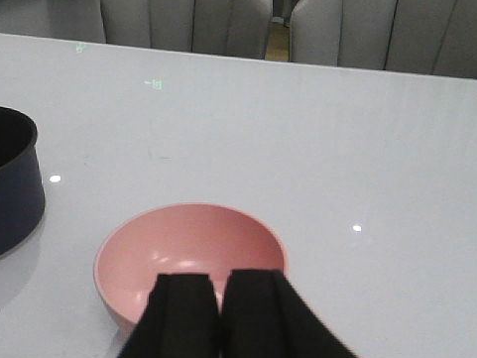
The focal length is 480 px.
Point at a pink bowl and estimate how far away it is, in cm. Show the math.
Location: (212, 239)
Endpoints: (96, 283), (271, 230)
Size in the image = √((271 - 96)² + (283 - 230)²) = 183 px
Real size ≈ 14.1 cm
Distance from the camera = focal length · real size / size in the image = 480 · 14.1 / 183 = 37.0 cm
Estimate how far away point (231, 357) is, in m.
0.09
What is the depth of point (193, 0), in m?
1.27
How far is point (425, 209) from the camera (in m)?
0.49
